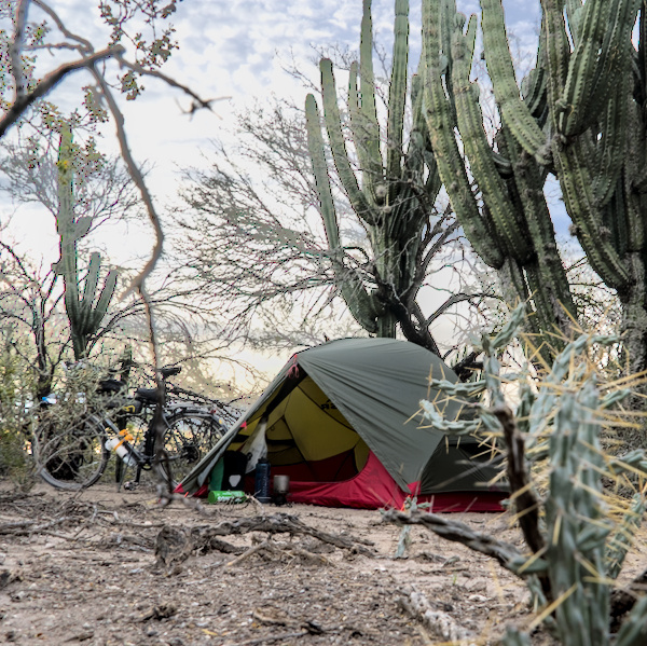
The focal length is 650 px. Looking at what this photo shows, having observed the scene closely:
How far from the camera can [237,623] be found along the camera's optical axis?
2553 mm

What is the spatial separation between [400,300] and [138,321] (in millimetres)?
8949

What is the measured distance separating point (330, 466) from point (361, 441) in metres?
0.54

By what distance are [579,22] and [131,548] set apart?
659 centimetres

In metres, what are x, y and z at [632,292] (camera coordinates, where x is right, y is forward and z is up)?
(3.45, 7.27, 0.34)

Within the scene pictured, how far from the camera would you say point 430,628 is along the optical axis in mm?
2352

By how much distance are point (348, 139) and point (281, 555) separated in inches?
343

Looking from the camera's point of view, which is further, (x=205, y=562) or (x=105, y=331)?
(x=105, y=331)

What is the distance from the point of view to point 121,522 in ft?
14.9

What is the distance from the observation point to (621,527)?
145cm

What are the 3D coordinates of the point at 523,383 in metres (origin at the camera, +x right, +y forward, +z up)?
(0.52, 1.71, -0.16)

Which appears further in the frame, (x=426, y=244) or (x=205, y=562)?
(x=426, y=244)

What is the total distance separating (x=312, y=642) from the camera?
91.2 inches

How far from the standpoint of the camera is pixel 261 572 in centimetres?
334

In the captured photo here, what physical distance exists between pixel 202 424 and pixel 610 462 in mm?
6984

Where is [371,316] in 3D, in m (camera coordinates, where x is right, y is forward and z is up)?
(0.81, 10.98, 0.11)

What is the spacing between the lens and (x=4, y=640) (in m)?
2.45

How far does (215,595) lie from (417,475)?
355 centimetres

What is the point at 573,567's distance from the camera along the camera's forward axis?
1269 millimetres

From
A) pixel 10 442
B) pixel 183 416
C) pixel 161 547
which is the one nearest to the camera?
pixel 161 547

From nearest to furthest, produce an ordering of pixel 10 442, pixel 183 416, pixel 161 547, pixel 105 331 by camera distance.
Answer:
pixel 161 547, pixel 10 442, pixel 183 416, pixel 105 331

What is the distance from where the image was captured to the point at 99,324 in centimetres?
1036

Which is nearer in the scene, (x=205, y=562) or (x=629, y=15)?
(x=205, y=562)
